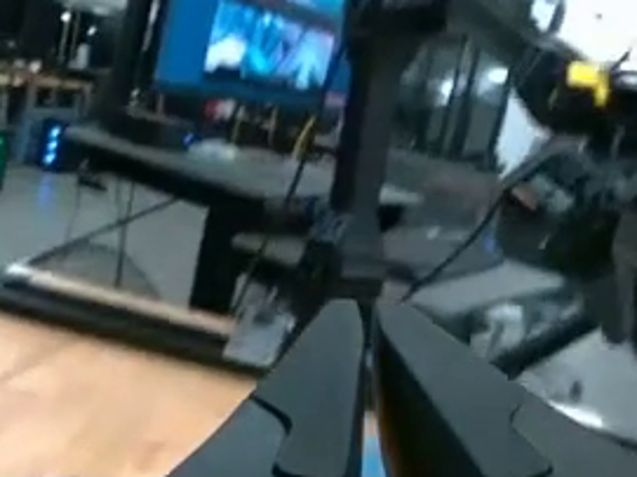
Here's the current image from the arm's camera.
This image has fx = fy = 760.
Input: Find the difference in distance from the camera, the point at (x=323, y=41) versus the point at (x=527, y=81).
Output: 1102 mm
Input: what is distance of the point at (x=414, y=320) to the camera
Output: 99 mm
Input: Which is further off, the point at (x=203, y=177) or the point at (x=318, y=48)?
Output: the point at (x=318, y=48)
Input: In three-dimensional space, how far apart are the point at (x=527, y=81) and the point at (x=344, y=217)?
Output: 253 mm
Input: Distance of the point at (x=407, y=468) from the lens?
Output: 90 mm
